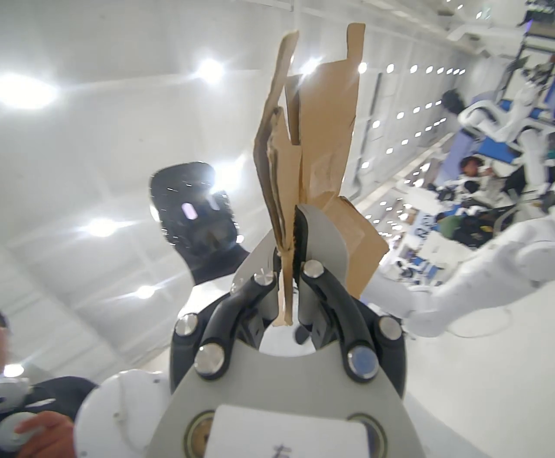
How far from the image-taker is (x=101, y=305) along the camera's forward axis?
3252mm

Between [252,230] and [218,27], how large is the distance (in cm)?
348.0

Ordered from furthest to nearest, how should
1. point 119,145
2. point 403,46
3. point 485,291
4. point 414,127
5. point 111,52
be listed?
point 414,127 > point 403,46 > point 119,145 > point 111,52 > point 485,291

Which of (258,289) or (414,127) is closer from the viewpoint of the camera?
(258,289)

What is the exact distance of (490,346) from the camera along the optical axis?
2.06 metres

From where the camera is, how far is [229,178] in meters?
3.86

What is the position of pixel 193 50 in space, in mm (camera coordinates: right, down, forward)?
(-1201, -2177, 2648)

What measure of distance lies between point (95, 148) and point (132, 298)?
2.55m

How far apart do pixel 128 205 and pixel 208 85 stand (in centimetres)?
214.4

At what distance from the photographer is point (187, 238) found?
410 millimetres

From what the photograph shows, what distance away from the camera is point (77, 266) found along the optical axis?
286.0 cm

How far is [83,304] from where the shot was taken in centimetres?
307.3

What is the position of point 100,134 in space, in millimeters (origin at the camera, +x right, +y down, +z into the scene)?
(-2347, -1040, 2513)

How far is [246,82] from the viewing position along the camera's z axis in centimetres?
325.8

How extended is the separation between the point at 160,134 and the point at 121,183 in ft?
2.93

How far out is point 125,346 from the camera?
3.75m

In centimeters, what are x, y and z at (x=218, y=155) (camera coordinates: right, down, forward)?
(-111.1, -103.3, 355.4)

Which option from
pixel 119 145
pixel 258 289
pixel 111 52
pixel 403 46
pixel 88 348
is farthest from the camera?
pixel 403 46

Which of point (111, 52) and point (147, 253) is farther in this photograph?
point (147, 253)

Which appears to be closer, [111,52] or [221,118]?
[111,52]

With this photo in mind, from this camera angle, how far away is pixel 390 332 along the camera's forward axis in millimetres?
66

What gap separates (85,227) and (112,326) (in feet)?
6.43

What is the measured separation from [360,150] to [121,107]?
18.450ft
